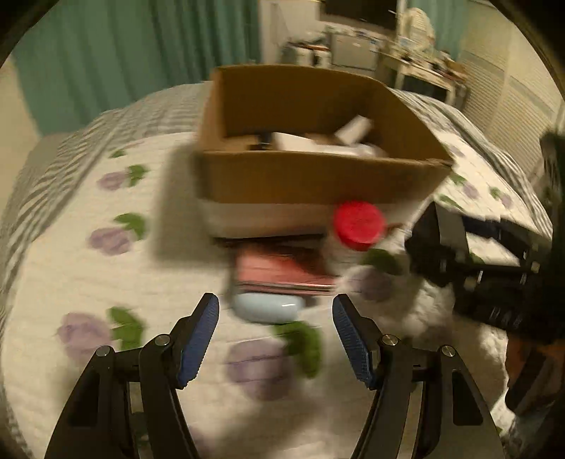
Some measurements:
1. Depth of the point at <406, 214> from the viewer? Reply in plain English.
Around 18.7 cm.
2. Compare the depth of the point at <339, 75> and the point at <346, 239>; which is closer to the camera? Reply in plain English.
Looks like the point at <346, 239>.
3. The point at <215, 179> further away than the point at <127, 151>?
no
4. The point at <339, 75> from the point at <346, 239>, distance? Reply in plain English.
That's roughly 23.1 cm.
